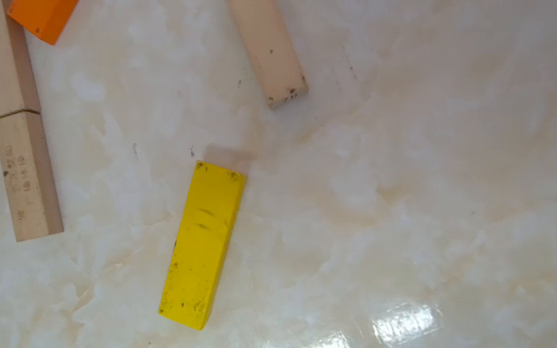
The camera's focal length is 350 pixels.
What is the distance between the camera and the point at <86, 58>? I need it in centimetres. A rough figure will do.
23 cm

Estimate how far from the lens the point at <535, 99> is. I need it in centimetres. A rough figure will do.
21 cm

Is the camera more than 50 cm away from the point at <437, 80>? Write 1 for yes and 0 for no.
0

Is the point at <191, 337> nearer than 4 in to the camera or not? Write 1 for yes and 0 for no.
0

